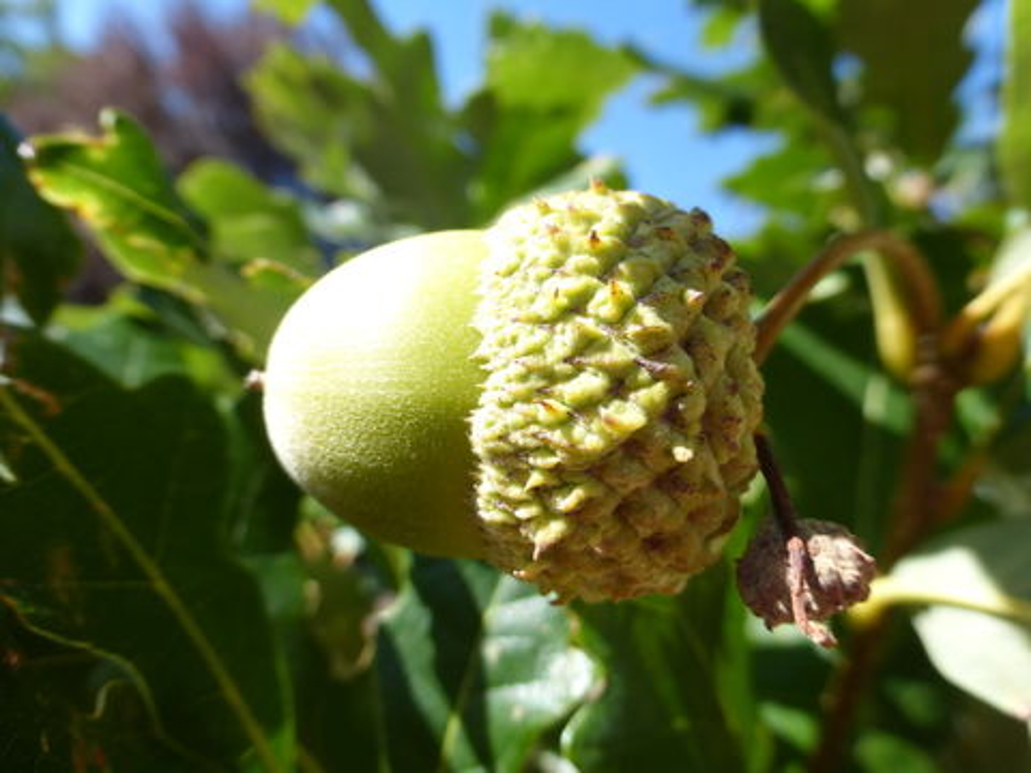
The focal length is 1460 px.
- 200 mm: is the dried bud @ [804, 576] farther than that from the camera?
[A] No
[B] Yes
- A
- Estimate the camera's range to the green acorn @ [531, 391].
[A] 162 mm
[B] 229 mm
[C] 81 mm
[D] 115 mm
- C
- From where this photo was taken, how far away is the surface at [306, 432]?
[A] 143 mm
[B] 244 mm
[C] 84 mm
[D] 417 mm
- C
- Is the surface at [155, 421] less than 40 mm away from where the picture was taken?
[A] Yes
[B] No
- B
